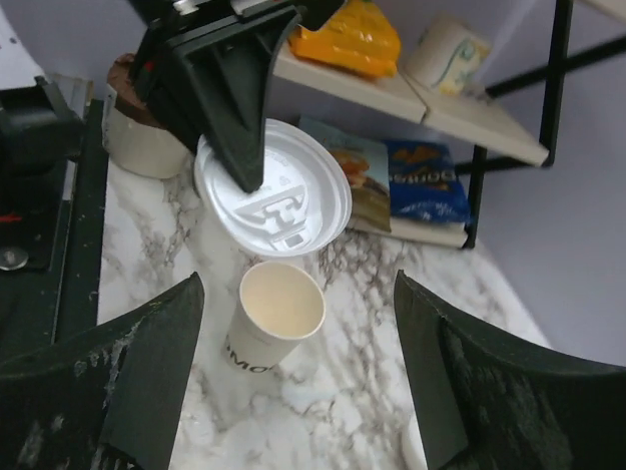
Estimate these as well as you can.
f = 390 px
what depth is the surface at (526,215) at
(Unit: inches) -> Close to 29.8 in.
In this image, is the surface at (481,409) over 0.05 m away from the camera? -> Yes.
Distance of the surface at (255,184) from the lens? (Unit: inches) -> Around 8.8 in.
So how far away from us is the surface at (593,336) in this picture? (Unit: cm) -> 63.7 cm from the camera.
